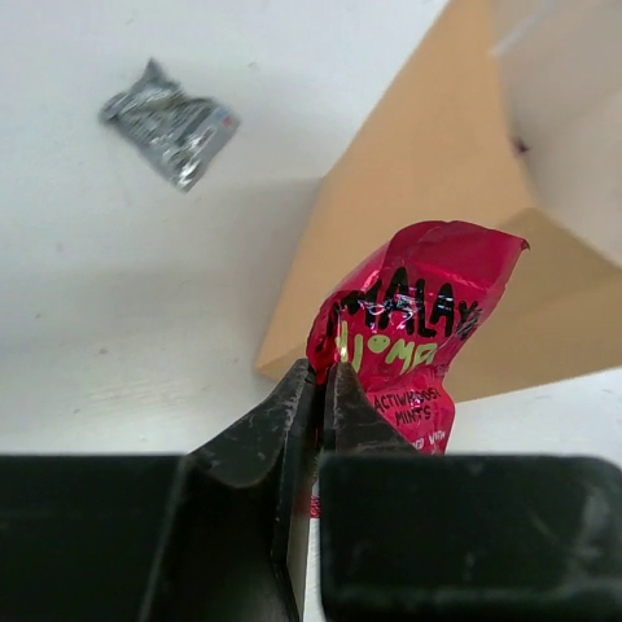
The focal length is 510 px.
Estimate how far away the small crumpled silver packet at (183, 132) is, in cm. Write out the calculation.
True size ~ 8.7 cm
Endpoints: (128, 89), (214, 157)
Size in pixels = sqrt((214 - 128)**2 + (157 - 89)**2) = 110 px
Distance from the camera = focal length * true size / size in pixels = 510 * 8.7 / 110 = 40.3 cm
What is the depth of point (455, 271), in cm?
15.1
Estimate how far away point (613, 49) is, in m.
0.303
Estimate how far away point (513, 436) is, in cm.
50.4
